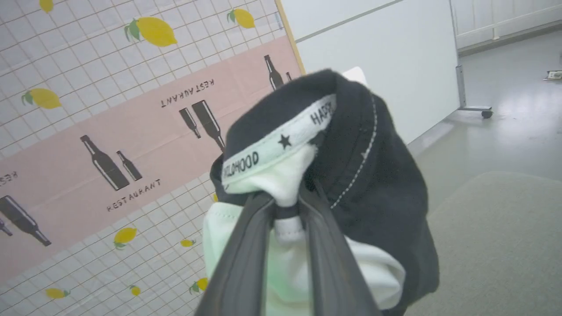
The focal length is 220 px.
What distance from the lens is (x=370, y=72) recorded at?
1.168 meters

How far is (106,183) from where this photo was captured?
0.645m

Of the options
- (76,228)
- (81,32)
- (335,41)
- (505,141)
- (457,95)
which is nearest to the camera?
(81,32)

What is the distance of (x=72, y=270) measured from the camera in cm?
65.7

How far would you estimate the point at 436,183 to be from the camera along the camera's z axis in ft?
3.741

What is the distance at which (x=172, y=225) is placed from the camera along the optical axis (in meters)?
0.752

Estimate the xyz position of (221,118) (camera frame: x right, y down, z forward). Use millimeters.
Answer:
(-193, -108, 736)

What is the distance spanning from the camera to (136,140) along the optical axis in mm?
651

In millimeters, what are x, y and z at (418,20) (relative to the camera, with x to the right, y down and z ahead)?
(816, -754, 1223)

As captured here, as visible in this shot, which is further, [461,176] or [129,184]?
[461,176]

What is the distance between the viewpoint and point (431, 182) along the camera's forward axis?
1.147m

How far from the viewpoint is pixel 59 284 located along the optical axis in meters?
0.649

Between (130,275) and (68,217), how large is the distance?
0.286 meters

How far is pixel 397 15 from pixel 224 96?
1095 millimetres

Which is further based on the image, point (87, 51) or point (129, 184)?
point (129, 184)

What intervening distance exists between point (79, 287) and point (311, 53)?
1.275m

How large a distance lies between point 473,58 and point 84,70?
11.109 ft

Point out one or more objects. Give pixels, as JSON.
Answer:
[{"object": "white printed neck tape", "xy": [281, 145]}, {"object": "collar", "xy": [351, 145]}]
